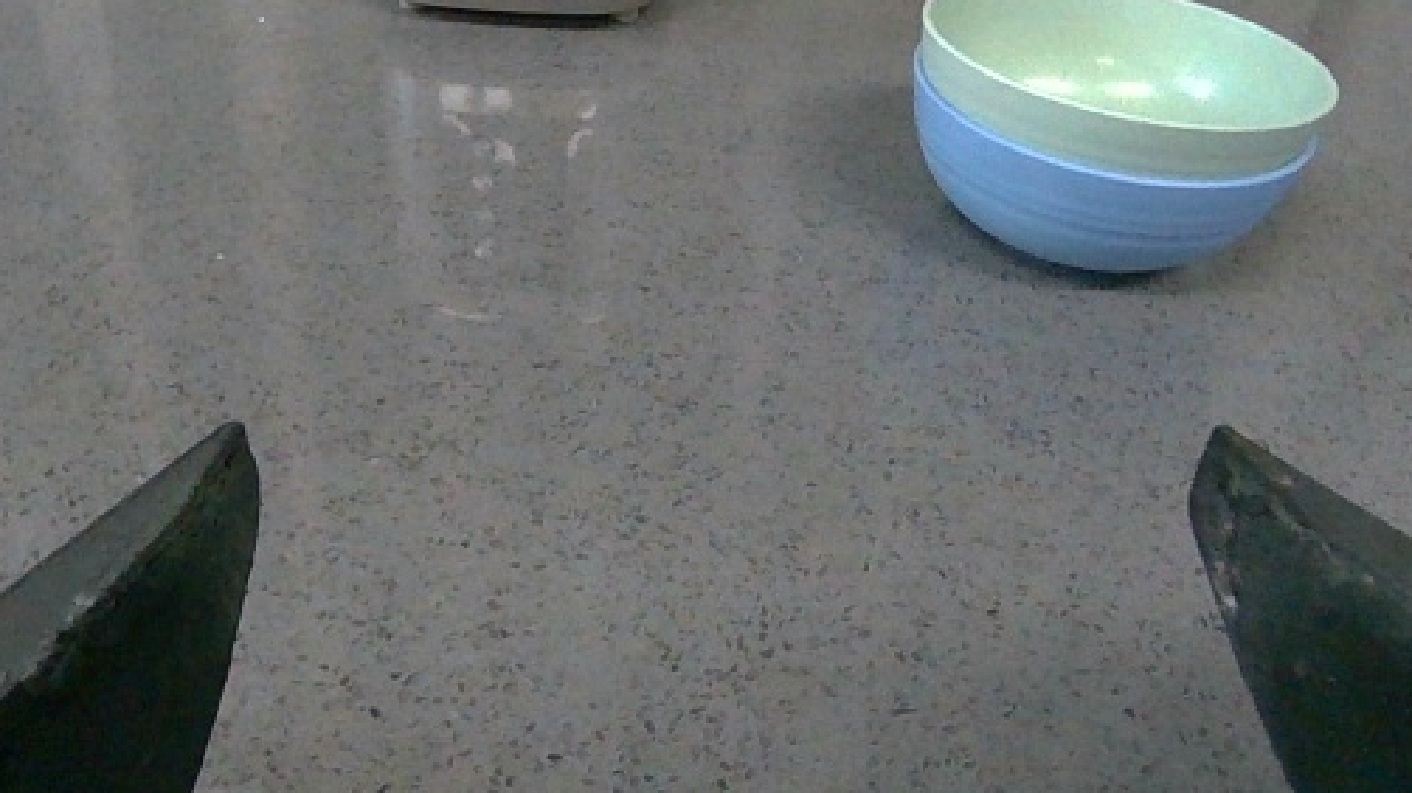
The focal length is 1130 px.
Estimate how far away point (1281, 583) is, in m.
0.088
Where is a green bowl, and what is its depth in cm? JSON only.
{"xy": [1106, 74], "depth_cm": 44.0}
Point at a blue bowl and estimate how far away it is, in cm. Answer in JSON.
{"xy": [1075, 215], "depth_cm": 35.0}
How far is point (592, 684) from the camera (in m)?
0.245
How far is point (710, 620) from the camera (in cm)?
26.1
